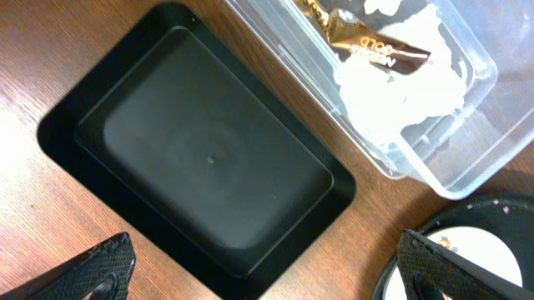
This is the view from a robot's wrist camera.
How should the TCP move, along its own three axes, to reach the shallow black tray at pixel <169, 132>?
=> Left by 11 centimetres, down by 4 centimetres, forward by 20 centimetres.
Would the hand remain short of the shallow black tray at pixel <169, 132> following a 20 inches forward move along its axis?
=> No.
